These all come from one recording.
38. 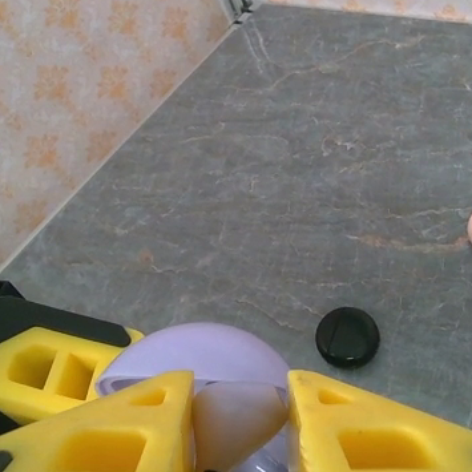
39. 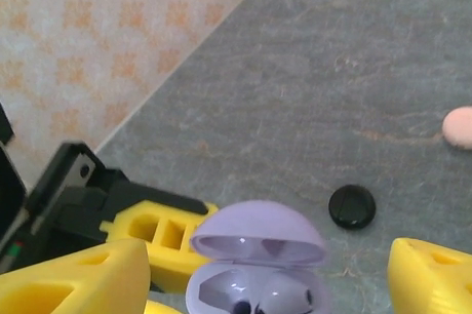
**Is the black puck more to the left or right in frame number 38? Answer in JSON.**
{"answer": "right"}

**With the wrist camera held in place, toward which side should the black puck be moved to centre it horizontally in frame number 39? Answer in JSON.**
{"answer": "left"}

